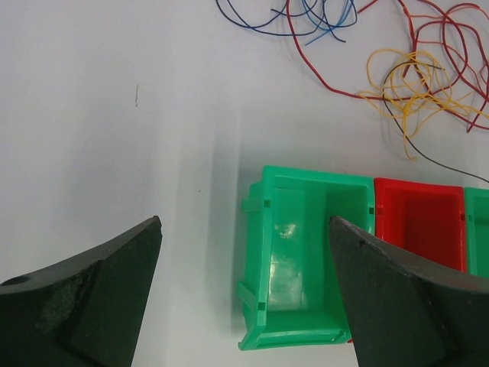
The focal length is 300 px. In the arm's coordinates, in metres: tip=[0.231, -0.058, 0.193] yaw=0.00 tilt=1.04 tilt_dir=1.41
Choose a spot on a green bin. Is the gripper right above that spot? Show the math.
Green bin: at (289, 290)
Spot straight below the gripper: (199, 224)
Error right in the picture ~ 0.105 m
Error up in the picture ~ -0.076 m
Picture right, in the arm's axes = (cos(yaw), sin(yaw)) = (cos(0.00), sin(0.00)) = (1.000, 0.000)
Picture up, in the arm's axes = (-sin(yaw), cos(yaw)) = (0.000, 1.000)
Move = error right * picture right + error up * picture up = 0.105 * (1.000, 0.000) + (-0.076) * (0.000, 1.000) = (0.105, -0.076) m
New position = tip + move = (0.231, -0.058) + (0.105, -0.076) = (0.336, -0.134) m
Distance to move = sqrt(0.105**2 + (-0.076)**2) = 0.130 m
Lined up (within 0.02 m)? 0.130 >= 0.02, so no
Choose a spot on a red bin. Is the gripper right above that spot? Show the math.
Red bin: at (420, 217)
Spot straight below the gripper: (199, 224)
Error right in the picture ~ 0.273 m
Error up in the picture ~ 0.007 m
Picture right, in the arm's axes = (cos(yaw), sin(yaw)) = (cos(0.00), sin(0.00)) = (1.000, 0.000)
Picture up, in the arm's axes = (-sin(yaw), cos(yaw)) = (0.000, 1.000)
Move = error right * picture right + error up * picture up = 0.273 * (1.000, 0.000) + 0.007 * (0.000, 1.000) = (0.273, 0.007) m
New position = tip + move = (0.231, -0.058) + (0.273, 0.007) = (0.504, -0.051) m
Distance to move = sqrt(0.273**2 + 0.007**2) = 0.273 m
Lined up (within 0.02 m)? 0.273 >= 0.02, so no
